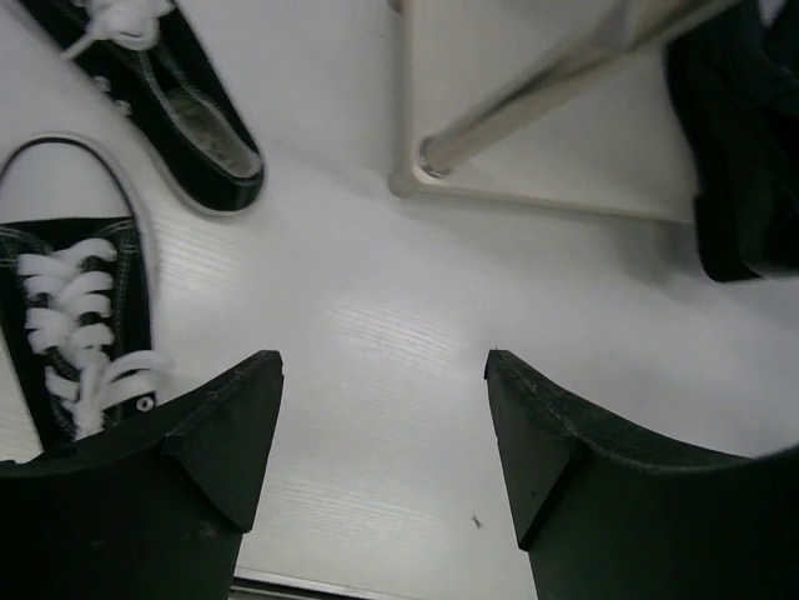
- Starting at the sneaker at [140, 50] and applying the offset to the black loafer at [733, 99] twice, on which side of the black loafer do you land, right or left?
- Right.
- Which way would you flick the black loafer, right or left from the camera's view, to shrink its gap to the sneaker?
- Left.
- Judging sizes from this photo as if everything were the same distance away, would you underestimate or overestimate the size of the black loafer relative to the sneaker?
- Underestimate.
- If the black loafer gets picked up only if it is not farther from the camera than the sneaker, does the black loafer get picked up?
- No.
